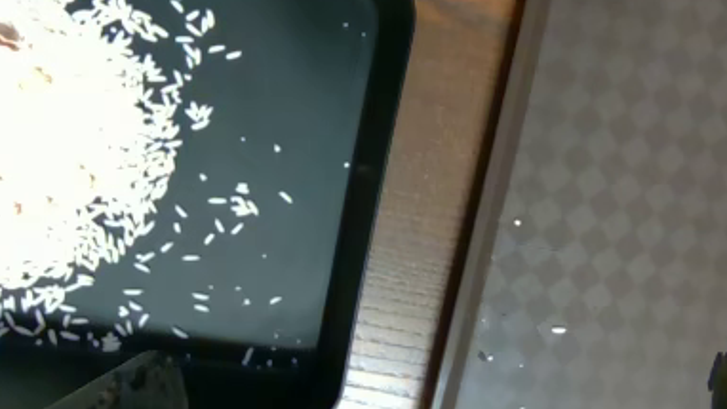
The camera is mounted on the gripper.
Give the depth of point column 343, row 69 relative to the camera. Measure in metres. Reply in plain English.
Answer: The estimated depth of point column 343, row 69 from the camera is 0.254 m.
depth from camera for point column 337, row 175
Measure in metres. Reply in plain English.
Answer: Relative to the camera, point column 337, row 175 sits at a depth of 0.263 m.
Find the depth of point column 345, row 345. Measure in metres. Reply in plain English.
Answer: In this image, the depth of point column 345, row 345 is roughly 0.270 m.
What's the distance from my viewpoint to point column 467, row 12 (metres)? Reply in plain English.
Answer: Point column 467, row 12 appears at a camera distance of 0.253 m.
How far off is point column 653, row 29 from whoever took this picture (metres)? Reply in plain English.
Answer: From the lens, point column 653, row 29 is about 0.256 m away.
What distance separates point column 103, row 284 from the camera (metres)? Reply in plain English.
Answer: The estimated depth of point column 103, row 284 from the camera is 0.267 m.
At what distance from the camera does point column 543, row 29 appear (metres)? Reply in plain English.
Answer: Point column 543, row 29 is at a depth of 0.254 m.
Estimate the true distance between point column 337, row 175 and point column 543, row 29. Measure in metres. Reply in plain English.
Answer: The 3D distance between point column 337, row 175 and point column 543, row 29 comes to 0.108 m.
